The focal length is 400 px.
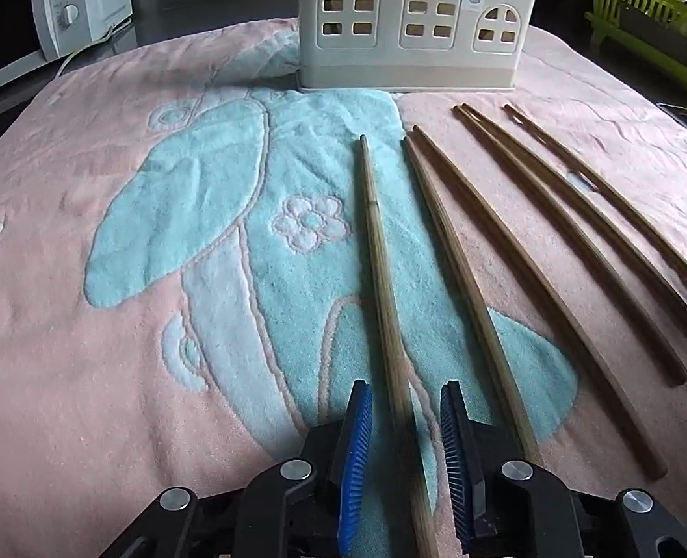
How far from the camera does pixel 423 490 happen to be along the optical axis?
11.1 centimetres

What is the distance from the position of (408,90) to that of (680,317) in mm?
256

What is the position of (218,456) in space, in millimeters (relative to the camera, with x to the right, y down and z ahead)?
(-44, 58, 120)

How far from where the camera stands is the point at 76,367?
14.0 centimetres

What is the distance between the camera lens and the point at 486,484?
0.070 m

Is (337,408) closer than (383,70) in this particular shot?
Yes

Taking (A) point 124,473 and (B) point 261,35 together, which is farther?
(B) point 261,35

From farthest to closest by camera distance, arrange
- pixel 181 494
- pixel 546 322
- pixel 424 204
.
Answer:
1. pixel 424 204
2. pixel 546 322
3. pixel 181 494

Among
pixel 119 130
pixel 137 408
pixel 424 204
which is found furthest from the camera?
pixel 119 130

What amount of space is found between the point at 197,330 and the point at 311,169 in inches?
4.46

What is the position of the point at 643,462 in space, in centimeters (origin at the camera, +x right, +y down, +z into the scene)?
(11.0, 7.0, 10.8)

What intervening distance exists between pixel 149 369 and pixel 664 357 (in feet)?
0.718

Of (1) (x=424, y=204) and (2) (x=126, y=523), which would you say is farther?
(1) (x=424, y=204)

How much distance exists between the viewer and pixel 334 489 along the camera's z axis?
0.239 feet

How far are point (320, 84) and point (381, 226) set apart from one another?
0.558 feet

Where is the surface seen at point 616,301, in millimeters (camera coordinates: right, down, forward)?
(129, 10, 159)

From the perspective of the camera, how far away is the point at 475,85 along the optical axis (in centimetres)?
30.3

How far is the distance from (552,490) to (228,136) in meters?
0.260

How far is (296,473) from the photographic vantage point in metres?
0.076

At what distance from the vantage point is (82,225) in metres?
0.197

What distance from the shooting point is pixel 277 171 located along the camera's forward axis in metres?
0.221

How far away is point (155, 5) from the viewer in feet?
2.578

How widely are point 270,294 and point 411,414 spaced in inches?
2.95
